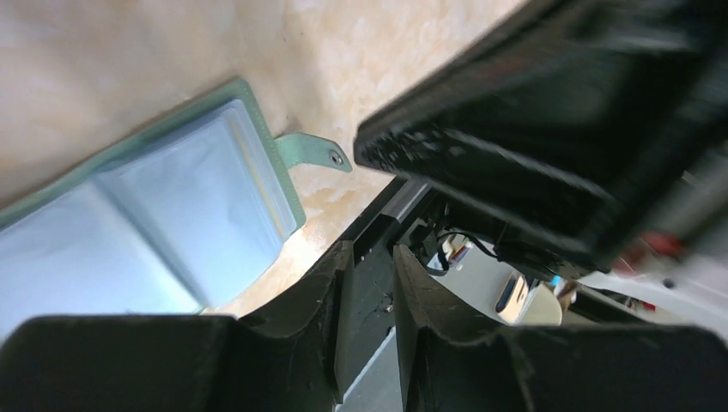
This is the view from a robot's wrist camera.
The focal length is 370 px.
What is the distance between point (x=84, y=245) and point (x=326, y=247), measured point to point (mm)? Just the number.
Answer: 158
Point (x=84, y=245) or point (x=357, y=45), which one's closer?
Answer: point (x=84, y=245)
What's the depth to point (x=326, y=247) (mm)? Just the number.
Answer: 287
